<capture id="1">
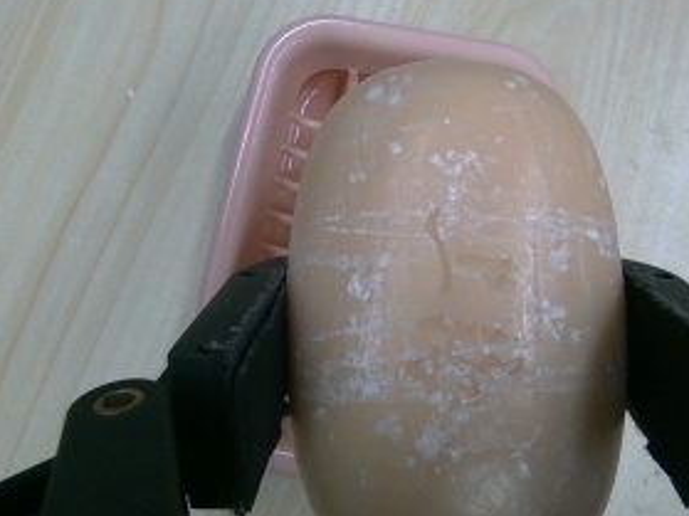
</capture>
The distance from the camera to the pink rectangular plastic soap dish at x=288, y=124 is 156 millimetres.
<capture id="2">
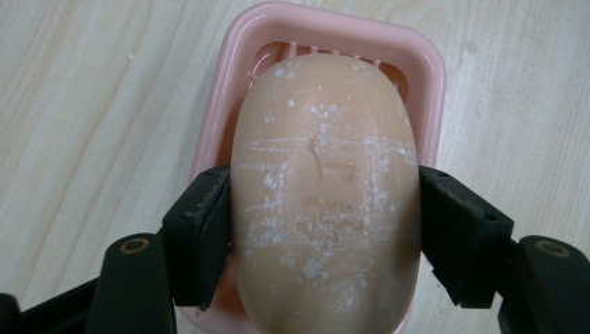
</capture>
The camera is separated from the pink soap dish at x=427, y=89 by 116 millimetres.
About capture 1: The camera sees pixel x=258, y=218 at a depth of 154 millimetres.
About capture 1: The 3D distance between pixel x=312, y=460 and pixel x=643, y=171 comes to 146 millimetres.
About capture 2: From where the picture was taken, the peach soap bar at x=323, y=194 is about 74 millimetres away.
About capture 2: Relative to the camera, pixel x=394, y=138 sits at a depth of 80 millimetres.
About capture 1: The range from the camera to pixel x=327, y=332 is 78 millimetres.
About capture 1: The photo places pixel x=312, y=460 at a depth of 80 millimetres.
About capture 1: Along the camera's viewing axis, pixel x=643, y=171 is 166 millimetres out.
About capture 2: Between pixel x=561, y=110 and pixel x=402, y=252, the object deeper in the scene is pixel x=561, y=110.
